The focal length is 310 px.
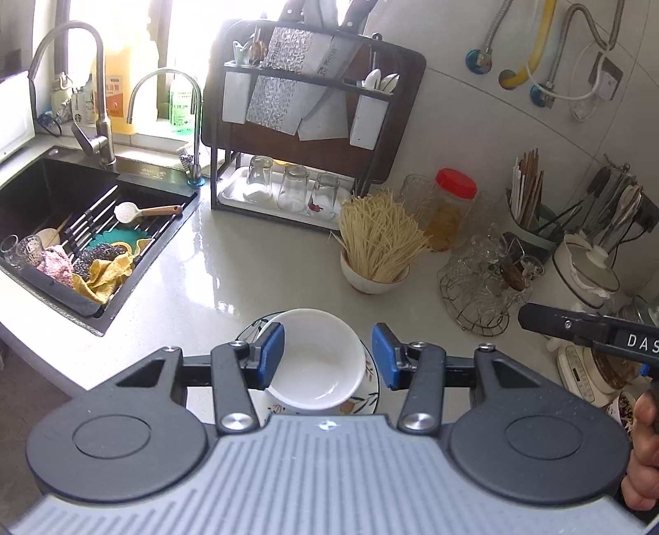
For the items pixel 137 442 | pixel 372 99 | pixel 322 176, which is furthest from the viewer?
pixel 322 176

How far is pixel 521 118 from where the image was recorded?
1.727 feet

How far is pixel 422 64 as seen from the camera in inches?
19.13

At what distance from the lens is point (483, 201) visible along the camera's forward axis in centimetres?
60.2

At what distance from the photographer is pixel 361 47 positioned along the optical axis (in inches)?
16.47

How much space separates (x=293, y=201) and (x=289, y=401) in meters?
0.459

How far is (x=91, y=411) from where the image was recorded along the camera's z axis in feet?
0.163

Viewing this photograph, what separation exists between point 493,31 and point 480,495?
671mm

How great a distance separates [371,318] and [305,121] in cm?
35.3

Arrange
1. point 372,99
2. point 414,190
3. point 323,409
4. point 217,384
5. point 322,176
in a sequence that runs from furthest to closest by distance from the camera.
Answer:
1. point 322,176
2. point 414,190
3. point 372,99
4. point 323,409
5. point 217,384

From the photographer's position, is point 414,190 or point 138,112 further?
point 138,112

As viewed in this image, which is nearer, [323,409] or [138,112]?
[323,409]

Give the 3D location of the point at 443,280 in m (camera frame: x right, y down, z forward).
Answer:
(0.231, 0.043, 0.596)

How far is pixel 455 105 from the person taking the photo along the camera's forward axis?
0.546 meters

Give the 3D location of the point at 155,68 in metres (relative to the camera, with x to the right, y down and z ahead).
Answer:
(-0.491, -0.536, 0.641)

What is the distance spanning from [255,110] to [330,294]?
0.340 m

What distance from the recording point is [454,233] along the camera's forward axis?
25.93 inches

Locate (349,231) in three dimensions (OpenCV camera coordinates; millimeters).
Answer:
(32, -45, 505)

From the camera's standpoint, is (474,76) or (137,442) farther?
(474,76)

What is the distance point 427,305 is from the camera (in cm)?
54.6

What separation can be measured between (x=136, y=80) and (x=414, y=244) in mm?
795

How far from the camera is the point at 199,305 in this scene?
435 mm

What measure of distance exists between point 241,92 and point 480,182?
0.544 m
